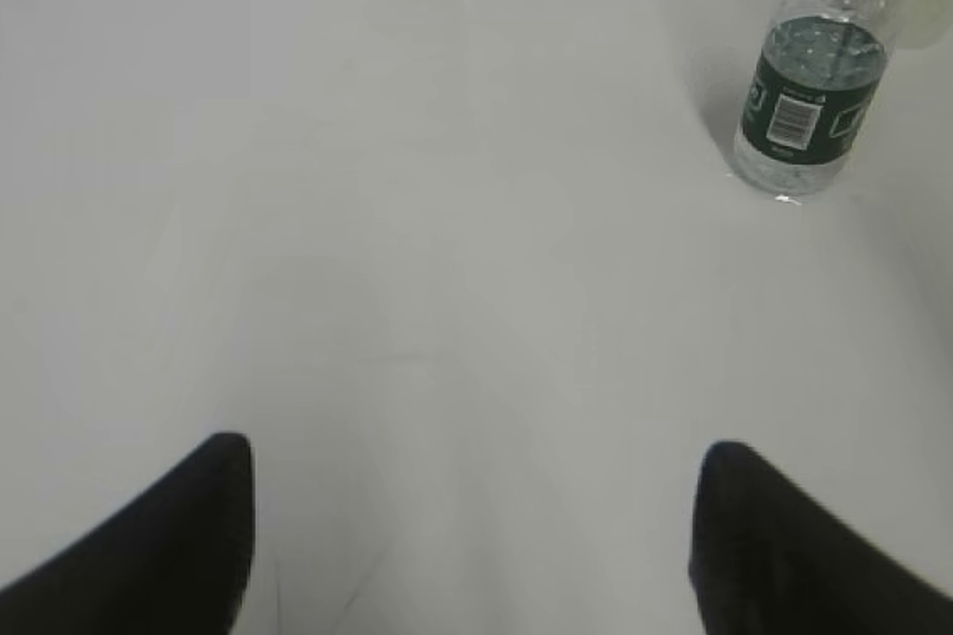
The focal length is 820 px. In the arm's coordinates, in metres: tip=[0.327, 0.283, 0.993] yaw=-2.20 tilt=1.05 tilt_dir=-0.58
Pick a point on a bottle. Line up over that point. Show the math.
Bottle: pixel (832, 29)
Going straight down, the gripper lands: below the image
Gap right in the image ≈ 0.160 m
Gap up in the image ≈ 0.287 m
Image right, in the arm's axes = (cos(yaw), sin(yaw)) = (cos(-2.20), sin(-2.20)) = (-0.589, -0.808)
Image up, in the arm's axes = (-sin(yaw), cos(yaw)) = (0.808, -0.589)
Move = gap right × image right + gap up × image up = 0.160 × (-0.589, -0.808) + 0.287 × (0.808, -0.589) = (0.138, -0.298) m
New position = tip + move = (0.327, 0.283) + (0.138, -0.298) = (0.465, -0.015) m
Distance to move = √(0.138² + (-0.298)²) = 0.328 m
Lined up already (within 0.02 m)? 0.328 ≥ 0.02, so no
